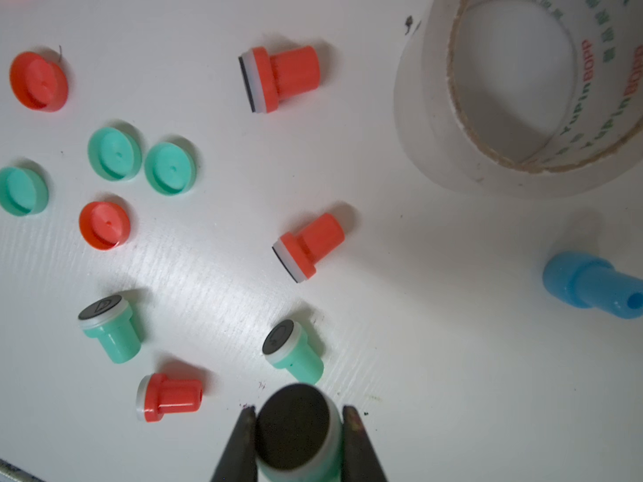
(1) Does the green cap at (x=19, y=184) miss out on being the less distant of it and the tape roll at (x=637, y=56) from the lens?
Solution: Yes.
(2) Which way does the tape roll at (x=637, y=56) travel if it's shoved inward, toward the photo's middle, right or left?
Solution: Left.
(3) Rotate the picture 270 degrees clockwise. Does the tape roll at (x=637, y=56) end up below or above the green cap at (x=19, y=184)?
Solution: Above.
(4) If you cropped rows off the bottom of the photo one at a time, which of the tape roll at (x=637, y=56) or the green cap at (x=19, y=184) would disappear first?
Solution: The green cap.
